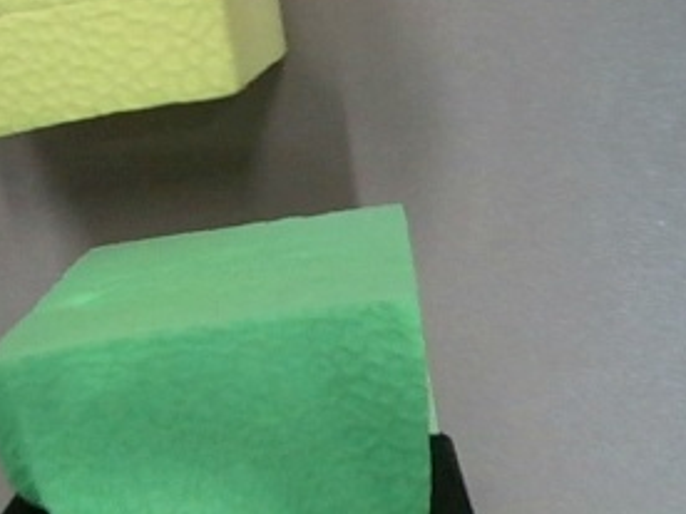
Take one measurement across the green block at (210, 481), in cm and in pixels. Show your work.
Actual span ~ 5.4 cm
Edge pixels: (37, 502), (427, 455)
Apparent span = sqrt((427 - 37)**2 + (502 - 455)**2) = 393 px
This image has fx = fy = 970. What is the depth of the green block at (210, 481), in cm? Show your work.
Depth = focal length * actual span / apparent span = 970 * 5.4 / 393 = 13.3 cm
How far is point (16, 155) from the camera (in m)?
0.237
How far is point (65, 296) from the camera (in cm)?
15.7
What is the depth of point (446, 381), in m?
0.233
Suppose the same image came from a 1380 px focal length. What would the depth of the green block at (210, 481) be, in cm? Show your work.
Depth = focal length * actual span / apparent span = 1380 * 5.4 / 393 = 19.0 cm
